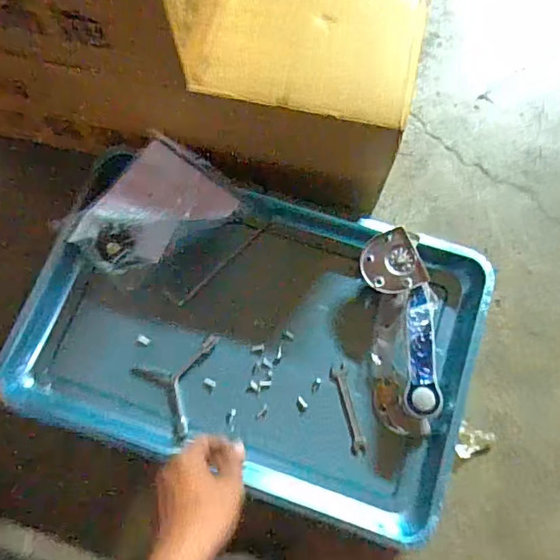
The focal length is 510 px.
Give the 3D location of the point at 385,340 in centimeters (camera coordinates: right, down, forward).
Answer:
(13.9, 7.9, 67.8)

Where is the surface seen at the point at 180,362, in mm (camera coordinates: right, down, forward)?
(-136, 112, 698)

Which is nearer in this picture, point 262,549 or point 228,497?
point 228,497

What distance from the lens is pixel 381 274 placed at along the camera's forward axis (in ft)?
2.217

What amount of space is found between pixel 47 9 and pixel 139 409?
517mm

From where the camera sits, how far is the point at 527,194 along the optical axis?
841mm

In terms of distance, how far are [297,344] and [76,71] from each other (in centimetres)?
46.3

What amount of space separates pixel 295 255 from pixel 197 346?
0.182m

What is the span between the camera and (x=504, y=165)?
851mm

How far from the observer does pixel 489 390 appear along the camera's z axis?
741mm

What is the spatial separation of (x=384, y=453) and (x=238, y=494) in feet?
0.860

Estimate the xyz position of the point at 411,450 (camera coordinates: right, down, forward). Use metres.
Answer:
(0.166, 0.215, 0.650)

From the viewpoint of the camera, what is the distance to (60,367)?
2.245 ft

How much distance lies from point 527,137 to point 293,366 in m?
0.548

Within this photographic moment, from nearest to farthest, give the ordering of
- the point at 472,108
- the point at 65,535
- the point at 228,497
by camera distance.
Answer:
the point at 228,497 → the point at 65,535 → the point at 472,108

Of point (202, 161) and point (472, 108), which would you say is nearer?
point (202, 161)

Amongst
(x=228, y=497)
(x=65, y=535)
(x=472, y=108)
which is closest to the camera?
(x=228, y=497)

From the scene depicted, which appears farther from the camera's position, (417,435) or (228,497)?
(417,435)

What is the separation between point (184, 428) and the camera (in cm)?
66.3

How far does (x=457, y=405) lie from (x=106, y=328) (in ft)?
1.555

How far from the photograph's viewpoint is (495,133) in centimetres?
86.1

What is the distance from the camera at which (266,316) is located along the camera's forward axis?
2.316ft

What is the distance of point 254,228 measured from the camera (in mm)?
714
